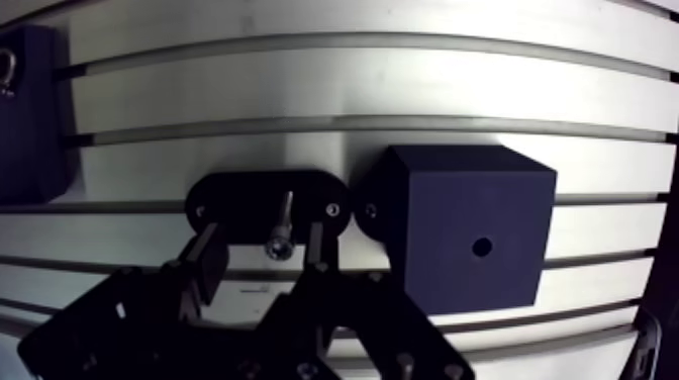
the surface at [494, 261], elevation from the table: 70 mm
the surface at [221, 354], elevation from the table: 159 mm
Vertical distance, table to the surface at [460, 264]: 70 mm
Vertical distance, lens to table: 230 mm
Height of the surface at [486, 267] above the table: 70 mm
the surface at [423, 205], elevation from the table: 71 mm
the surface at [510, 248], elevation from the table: 70 mm
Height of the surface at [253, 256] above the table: 0 mm
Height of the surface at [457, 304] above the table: 71 mm
